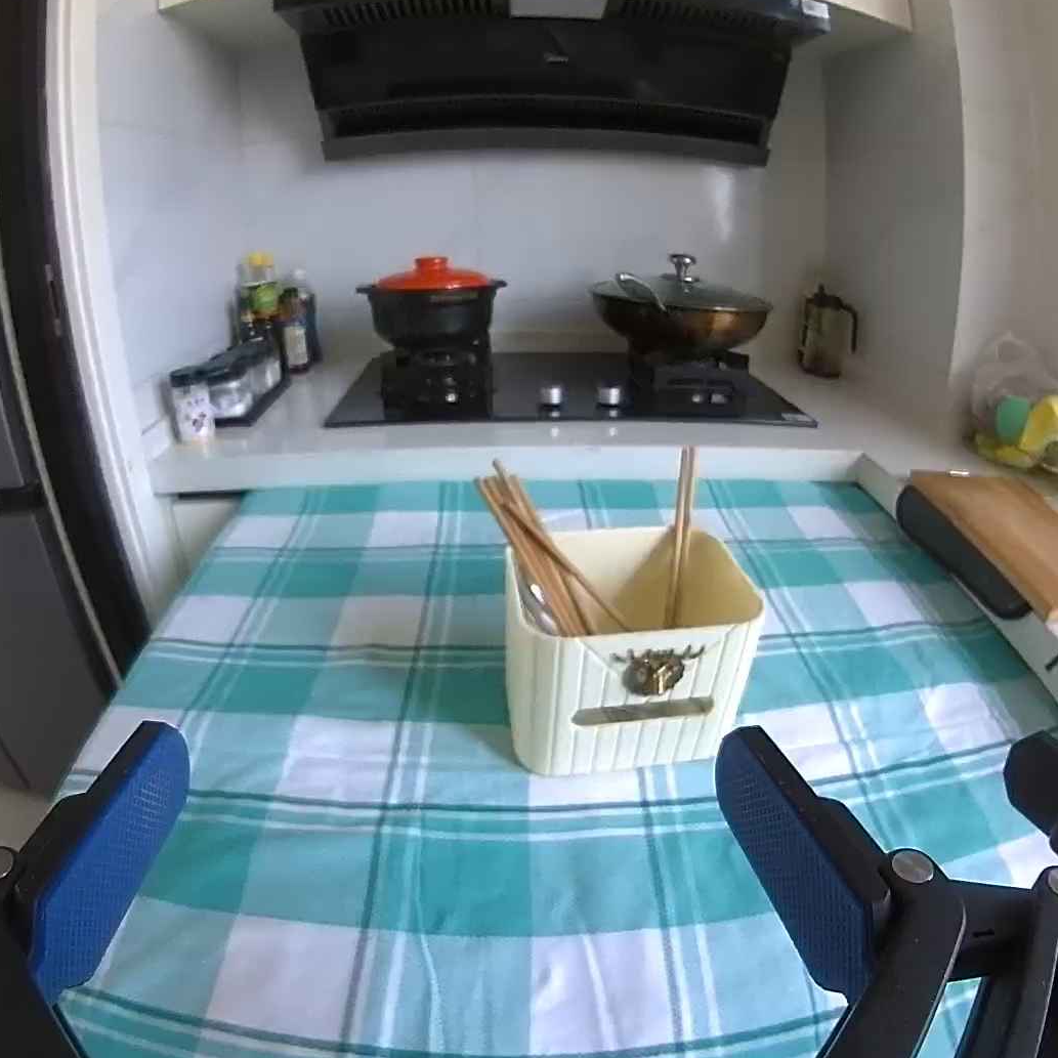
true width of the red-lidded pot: 7.8 inches
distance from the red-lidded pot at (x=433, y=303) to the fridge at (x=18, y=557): 31.2 inches
